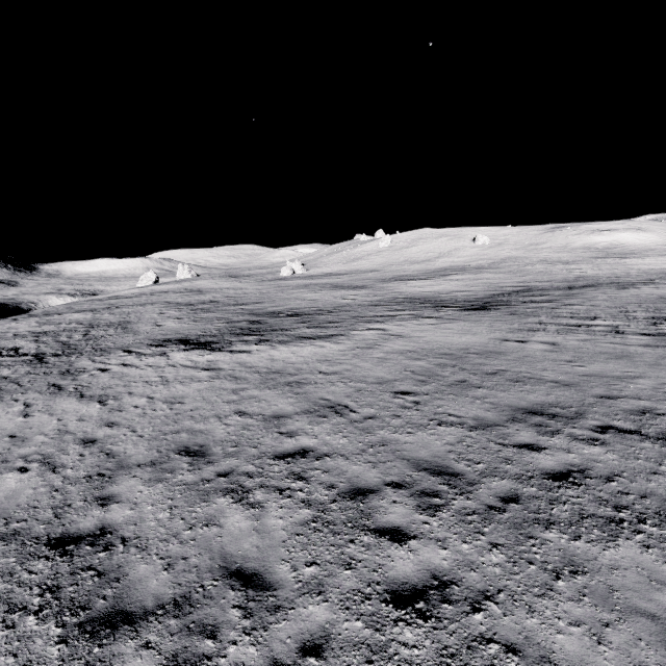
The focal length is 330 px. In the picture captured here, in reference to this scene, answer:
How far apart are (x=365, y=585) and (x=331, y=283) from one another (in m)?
49.2

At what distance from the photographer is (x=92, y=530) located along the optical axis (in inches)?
239

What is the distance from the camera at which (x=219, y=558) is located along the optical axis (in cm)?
531

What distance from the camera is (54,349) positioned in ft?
69.6

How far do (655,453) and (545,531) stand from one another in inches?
152

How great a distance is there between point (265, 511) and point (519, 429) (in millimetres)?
6388

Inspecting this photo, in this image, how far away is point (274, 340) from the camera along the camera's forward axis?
64.1ft

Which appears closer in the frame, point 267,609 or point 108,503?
point 267,609

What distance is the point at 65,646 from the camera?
4195 mm

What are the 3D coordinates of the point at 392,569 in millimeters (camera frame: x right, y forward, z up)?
(882, 4910, -3491)

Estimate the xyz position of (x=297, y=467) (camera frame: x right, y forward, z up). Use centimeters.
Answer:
(-81, 748, -303)

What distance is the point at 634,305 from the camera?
866 inches

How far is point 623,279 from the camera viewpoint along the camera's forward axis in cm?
3500

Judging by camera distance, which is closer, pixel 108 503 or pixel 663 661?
pixel 663 661

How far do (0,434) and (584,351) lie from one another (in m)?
21.0

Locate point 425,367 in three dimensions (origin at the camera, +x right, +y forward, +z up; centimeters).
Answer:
(365, 1321, -138)

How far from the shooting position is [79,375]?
15492 millimetres

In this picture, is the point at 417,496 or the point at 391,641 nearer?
the point at 391,641

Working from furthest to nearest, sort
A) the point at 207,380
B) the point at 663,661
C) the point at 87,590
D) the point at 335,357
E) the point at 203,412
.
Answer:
1. the point at 335,357
2. the point at 207,380
3. the point at 203,412
4. the point at 87,590
5. the point at 663,661

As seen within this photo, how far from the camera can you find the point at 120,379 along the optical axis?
14508mm

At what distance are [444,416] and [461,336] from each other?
30.2 feet

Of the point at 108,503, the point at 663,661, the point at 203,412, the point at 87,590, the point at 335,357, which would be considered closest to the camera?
the point at 663,661

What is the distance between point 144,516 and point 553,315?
2291cm
